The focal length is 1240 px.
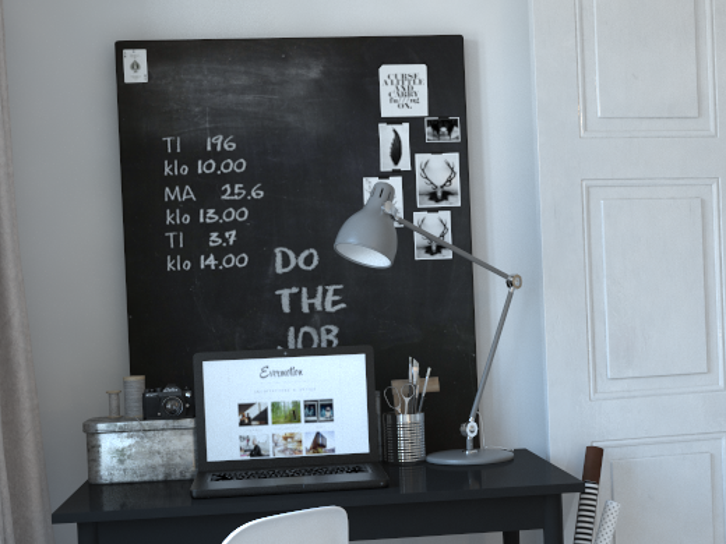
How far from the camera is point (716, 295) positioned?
3.46 metres

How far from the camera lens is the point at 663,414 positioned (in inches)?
134

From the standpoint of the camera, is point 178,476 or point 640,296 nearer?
point 178,476

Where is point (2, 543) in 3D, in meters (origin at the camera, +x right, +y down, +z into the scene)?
(-0.83, 0.62, 2.85)

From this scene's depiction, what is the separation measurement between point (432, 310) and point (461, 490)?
82 cm

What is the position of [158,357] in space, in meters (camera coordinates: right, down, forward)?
(-0.55, 0.23, 3.37)

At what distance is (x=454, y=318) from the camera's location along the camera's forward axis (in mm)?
3433

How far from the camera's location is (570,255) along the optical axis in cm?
335

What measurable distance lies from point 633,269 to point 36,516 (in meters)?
1.70

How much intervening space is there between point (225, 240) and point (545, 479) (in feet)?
3.73

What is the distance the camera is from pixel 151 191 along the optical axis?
11.1 ft

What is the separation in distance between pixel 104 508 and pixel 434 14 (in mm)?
1672

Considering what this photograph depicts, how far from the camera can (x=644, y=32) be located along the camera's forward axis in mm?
3421

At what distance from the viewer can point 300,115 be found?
3.42 metres

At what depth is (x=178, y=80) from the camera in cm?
340

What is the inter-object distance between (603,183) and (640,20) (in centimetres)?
46

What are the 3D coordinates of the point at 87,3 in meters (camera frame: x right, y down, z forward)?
(-0.75, -0.73, 3.44)

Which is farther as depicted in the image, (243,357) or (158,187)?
(158,187)

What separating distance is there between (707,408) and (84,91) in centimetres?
193

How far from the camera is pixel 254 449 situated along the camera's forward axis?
306cm

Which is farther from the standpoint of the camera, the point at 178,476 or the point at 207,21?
the point at 207,21
